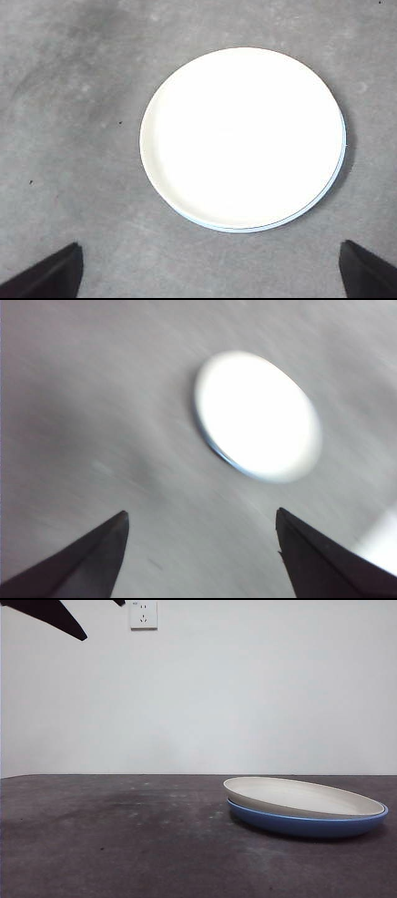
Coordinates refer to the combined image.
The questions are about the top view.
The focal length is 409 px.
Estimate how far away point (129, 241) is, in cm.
41.4
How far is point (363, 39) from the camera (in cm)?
47.2
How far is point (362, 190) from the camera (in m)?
0.389
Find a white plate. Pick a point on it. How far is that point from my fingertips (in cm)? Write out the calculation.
Where the fingertips would meet: at (214, 255), depth ≈ 12.3 cm
White plate: at (240, 135), depth ≈ 44.0 cm
Forward = object depth - fingertip depth = 44.0 - 12.3 = 31.7 cm
Right of the fingertips ≈ 3.1 cm
Down from the fingertips ≈ -5.2 cm
Total distance = √(forward² + right² + down²) = √(31.7² + 3.1² + (-5.2)²) = 32.3 cm
